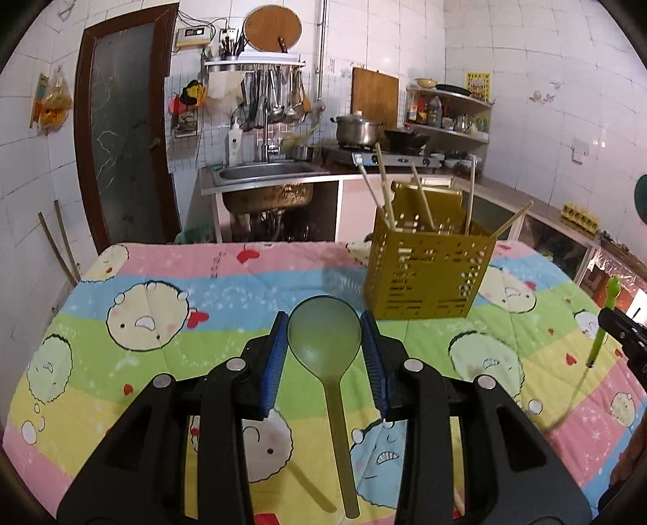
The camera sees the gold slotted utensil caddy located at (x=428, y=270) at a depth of 0.283 m.
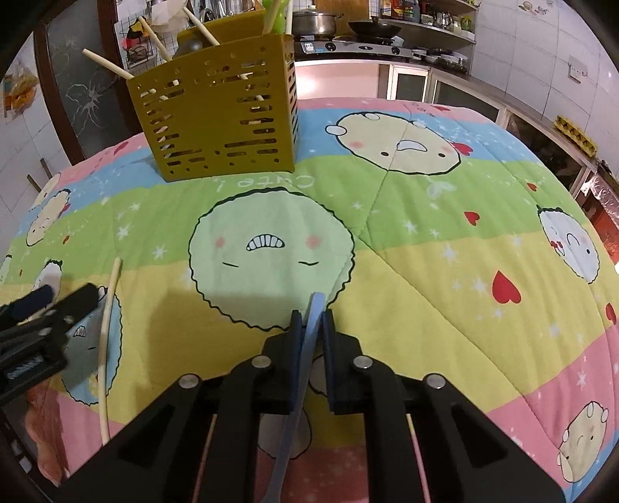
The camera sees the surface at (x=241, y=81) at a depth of 0.148 m.
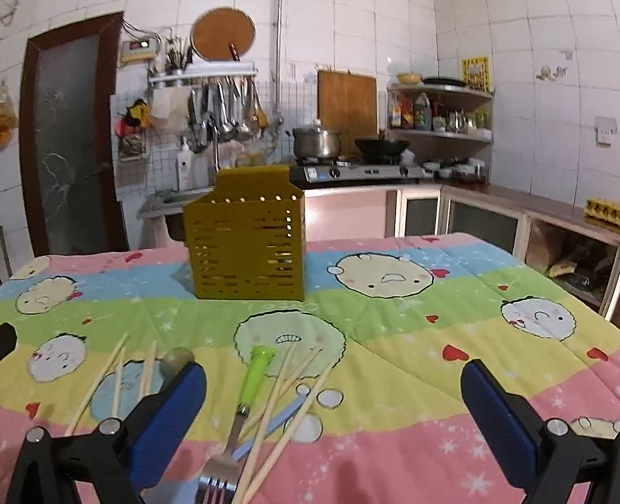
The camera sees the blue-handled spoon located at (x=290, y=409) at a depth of 0.220 m.
